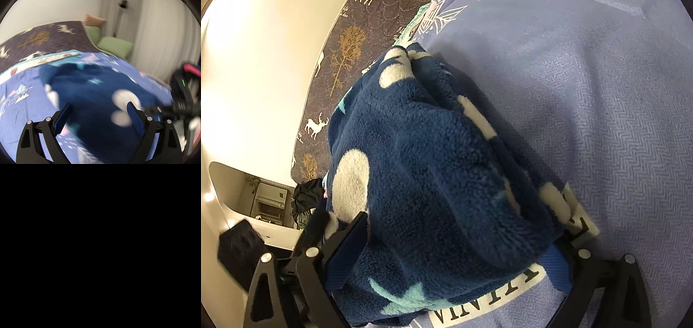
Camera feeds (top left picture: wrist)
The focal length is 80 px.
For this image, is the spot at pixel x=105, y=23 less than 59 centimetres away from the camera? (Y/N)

N

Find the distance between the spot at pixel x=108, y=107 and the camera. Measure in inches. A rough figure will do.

Maybe 5 inches.

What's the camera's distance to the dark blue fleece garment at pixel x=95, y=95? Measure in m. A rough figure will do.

Somewhere near 0.13 metres.

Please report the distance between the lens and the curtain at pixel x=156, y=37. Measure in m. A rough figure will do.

Roughly 0.68 metres.

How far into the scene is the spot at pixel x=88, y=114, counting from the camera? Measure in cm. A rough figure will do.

Roughly 10 centimetres.

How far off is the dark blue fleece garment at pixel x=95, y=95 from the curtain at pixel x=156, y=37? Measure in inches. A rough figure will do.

My estimate is 44 inches.

